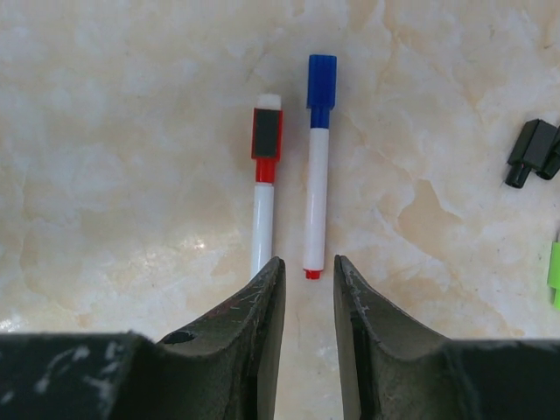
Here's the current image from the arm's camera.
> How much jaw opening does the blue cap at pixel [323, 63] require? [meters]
0.013 meters
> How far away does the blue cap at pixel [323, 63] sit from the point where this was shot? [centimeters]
17.1 centimeters
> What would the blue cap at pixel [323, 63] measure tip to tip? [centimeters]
3.2 centimeters
